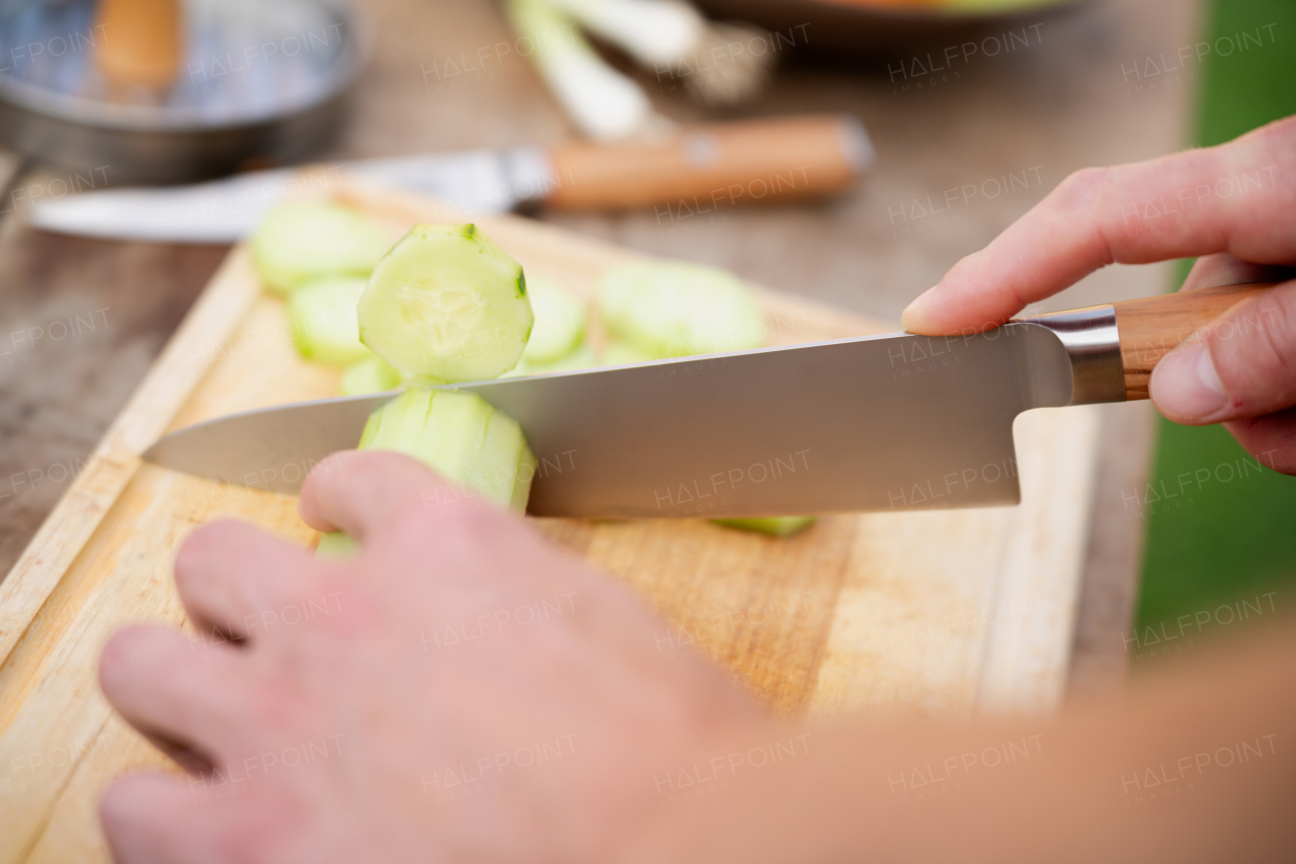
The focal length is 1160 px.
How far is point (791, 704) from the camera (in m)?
0.286
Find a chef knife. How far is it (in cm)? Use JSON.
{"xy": [766, 417], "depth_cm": 27.1}
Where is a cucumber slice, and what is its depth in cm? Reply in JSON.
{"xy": [448, 306], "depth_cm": 25.4}
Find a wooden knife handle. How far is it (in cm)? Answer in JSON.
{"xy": [713, 166], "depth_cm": 39.8}
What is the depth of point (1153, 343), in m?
0.245
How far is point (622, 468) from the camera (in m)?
0.282
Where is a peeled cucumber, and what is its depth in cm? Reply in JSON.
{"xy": [452, 447], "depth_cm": 25.6}
